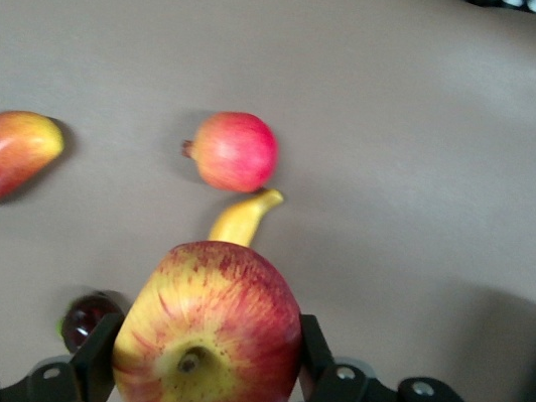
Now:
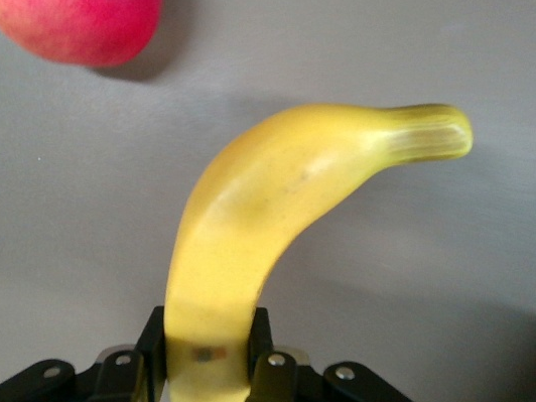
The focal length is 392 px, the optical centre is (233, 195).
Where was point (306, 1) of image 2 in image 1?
[328, 153]
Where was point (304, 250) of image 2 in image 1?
[333, 270]
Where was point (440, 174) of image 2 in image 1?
[392, 228]
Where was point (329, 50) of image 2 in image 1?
[340, 175]
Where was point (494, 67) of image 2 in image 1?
[409, 180]
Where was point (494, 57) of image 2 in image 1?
[408, 176]
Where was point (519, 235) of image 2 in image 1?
[427, 253]
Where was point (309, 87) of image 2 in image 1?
[331, 192]
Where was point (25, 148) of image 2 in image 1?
[182, 231]
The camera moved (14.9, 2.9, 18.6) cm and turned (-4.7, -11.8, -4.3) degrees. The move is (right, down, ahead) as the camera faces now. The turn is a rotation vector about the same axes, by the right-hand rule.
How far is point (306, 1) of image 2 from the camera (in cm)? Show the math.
Match in image 1: (328, 153)
Lens distortion: small
Corrected for the turn = (328, 153) rotated by (4.7, 11.8, 4.3) degrees = (426, 127)
Disparity in y = 127 - 1 = 126 px
Pixels from centre = 127 - 195 = -68 px
Depth = (focal length × move down - pixels from centre × move ahead) / disparity = (392 × 2.9 - (-68) × 18.6) / 126 = (1136.8 - (-1264.8)) / 126 = 2401.6 / 126 = 19.1 cm
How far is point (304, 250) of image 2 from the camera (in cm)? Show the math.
Match in image 1: (333, 270)
Lens distortion: small
Corrected for the turn = (333, 270) rotated by (4.7, 11.8, 4.3) degrees = (418, 252)
Disparity in x = 418 - 304 = 114 px
Pixels from centre = 418 - 233 = 185 px
Depth = (focal length × move right - pixels from centre × move ahead) / disparity = (392 × 14.9 - 185 × 18.6) / 114 = (5840.8 - 3441) / 114 = 2399.8 / 114 = 21.1 cm
